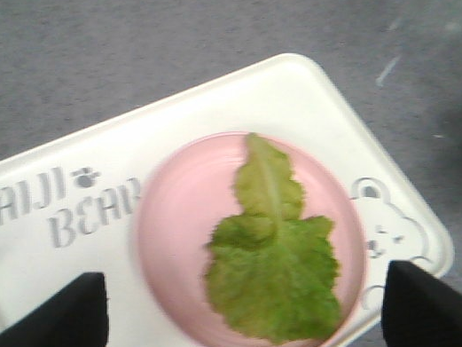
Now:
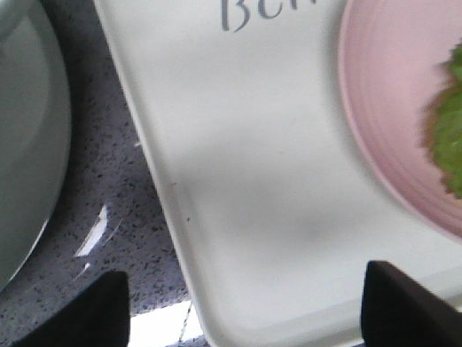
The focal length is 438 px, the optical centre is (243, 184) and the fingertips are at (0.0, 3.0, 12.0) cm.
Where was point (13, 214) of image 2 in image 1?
out of view
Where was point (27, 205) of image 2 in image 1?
out of view
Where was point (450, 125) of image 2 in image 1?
[216, 283]
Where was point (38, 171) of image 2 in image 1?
out of view
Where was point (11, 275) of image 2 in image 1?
out of view
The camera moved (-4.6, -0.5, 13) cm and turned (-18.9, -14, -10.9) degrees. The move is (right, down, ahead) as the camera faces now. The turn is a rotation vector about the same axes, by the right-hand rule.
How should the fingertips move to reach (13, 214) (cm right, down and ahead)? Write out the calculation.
In image 1: out of view, so can't triangulate
Depth ≈ 21.4 cm
Right of the camera ≈ -11.1 cm
Down from the camera ≈ 1.4 cm
From the fingertips = (right, down, depth) - fingertips = (-11.1, 1.4, 21.4) - (0.0, 3.0, 12.0) = (-11.1, -1.6, 9.4) cm
Between the fingers? no
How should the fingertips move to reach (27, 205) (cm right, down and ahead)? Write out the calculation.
In image 1: out of view, so can't triangulate
Depth ≈ 21.5 cm
Right of the camera = (x - centre x) · depth / focal length = (27 - 243) · 21.5 / 438 = -10.6 cm
Down from the camera = (y - centre y) · depth / focal length = (205 - 184) · 21.5 / 438 = 1.0 cm
From the fingertips = (right, down, depth) - fingertips = (-10.6, 1.0, 21.5) - (0.0, 3.0, 12.0) = (-10.6, -2.0, 9.5) cm
Between the fingers? no
